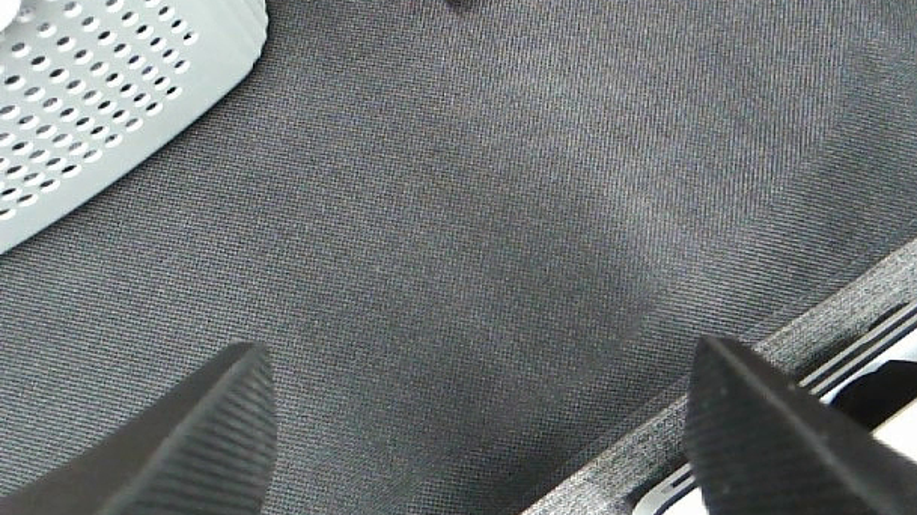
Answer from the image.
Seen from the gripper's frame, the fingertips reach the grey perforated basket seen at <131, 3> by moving 4.7 inches to the left, 1.7 inches up and 6.6 inches forward.
